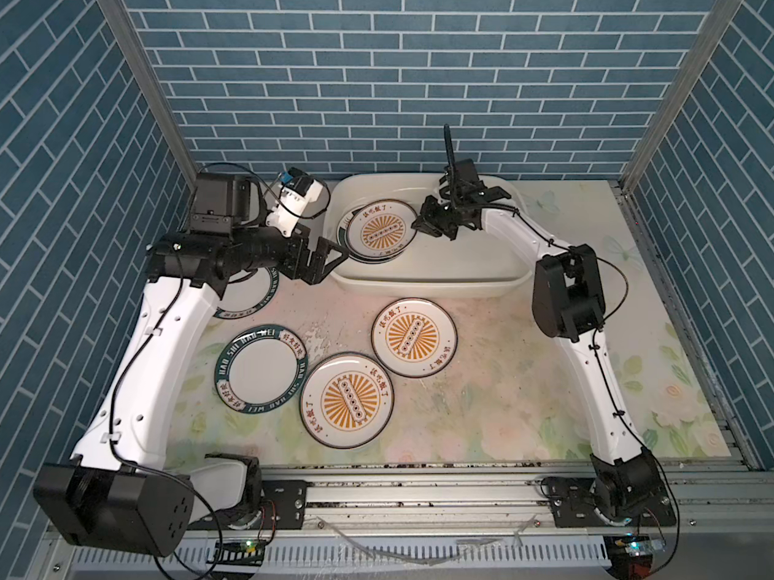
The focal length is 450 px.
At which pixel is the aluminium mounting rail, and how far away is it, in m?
(713, 501), 0.772 m
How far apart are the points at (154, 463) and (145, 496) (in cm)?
3.3
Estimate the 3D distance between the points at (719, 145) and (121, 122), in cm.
123.4
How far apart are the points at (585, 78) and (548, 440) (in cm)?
77.0
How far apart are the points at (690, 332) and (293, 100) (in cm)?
105.4
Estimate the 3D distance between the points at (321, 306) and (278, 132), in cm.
45.7
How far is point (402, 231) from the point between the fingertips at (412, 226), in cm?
2.9
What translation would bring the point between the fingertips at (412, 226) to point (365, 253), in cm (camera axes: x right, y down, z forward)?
-10.9, 6.3, -2.1
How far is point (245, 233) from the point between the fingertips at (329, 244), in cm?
16.1
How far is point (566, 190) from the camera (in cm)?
124.4
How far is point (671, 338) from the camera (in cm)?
96.4
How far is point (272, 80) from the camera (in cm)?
102.9
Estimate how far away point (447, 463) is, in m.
0.822
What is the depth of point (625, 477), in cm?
65.9
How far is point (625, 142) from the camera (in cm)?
117.2
